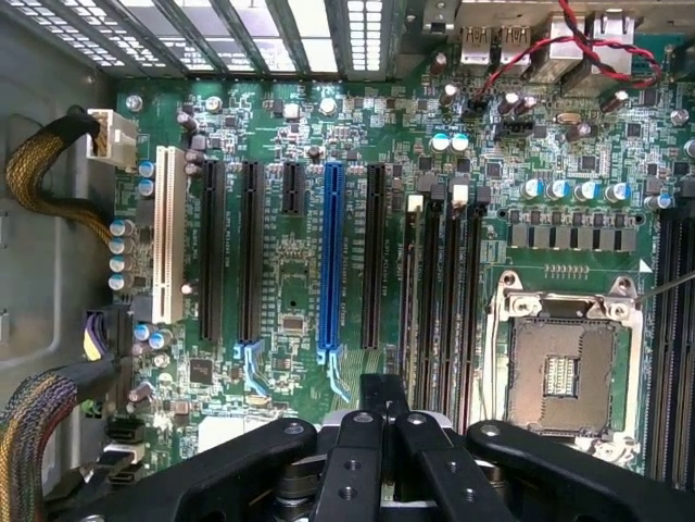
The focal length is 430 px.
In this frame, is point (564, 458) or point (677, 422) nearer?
point (564, 458)

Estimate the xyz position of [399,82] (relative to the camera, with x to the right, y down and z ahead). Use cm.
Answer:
(2.6, -9.1, 21.2)

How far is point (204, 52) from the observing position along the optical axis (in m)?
0.191

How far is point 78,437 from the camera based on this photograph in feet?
0.709

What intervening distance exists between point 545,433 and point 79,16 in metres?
0.273

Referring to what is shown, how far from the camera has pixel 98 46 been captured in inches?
7.25

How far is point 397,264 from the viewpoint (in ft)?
0.703

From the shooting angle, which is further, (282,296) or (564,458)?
(282,296)

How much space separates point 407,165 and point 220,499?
0.170m

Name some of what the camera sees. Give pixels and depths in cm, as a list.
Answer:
- bare CPU socket [564,374]: 21.1 cm

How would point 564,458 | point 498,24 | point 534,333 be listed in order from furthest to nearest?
point 534,333 → point 498,24 → point 564,458

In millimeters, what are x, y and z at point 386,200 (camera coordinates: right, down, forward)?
(20, -32, 213)

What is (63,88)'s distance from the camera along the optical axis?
7.61 inches

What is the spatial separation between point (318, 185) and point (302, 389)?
0.105 meters

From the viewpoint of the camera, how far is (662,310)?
0.666 feet

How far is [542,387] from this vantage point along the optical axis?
0.692ft

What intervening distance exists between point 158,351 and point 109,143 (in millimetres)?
106

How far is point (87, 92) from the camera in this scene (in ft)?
0.685
